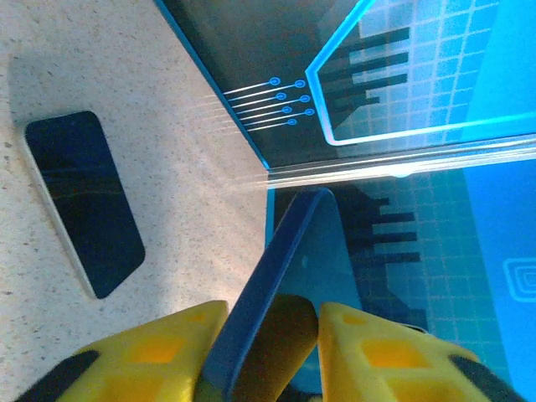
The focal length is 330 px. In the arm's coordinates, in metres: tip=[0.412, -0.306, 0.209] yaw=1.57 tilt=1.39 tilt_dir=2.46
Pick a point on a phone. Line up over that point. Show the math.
Phone: at (71, 163)
Where the gripper would land: (272, 320)
Gap right in the image ≈ 0.067 m (measured in the arm's xy plane; from this camera angle, the point appears left of the landing spot)
Gap up in the image ≈ 0.115 m
Image right, in the arm's axes = (cos(yaw), sin(yaw)) = (cos(1.57), sin(1.57)) = (0.001, 1.000)
Image up, in the arm's axes = (-sin(yaw), cos(yaw)) = (-1.000, 0.001)
Move = gap right × image right + gap up × image up = 0.067 × (0.001, 1.000) + 0.115 × (-1.000, 0.001) = (-0.115, 0.067) m
Goal = tip + move = (0.412, -0.306) + (-0.115, 0.067) = (0.297, -0.239) m
Length of the move = √((-0.115)² + 0.067²) = 0.133 m
Lined up to begin with (within 0.02 m)? 0.133 ≥ 0.02, so no
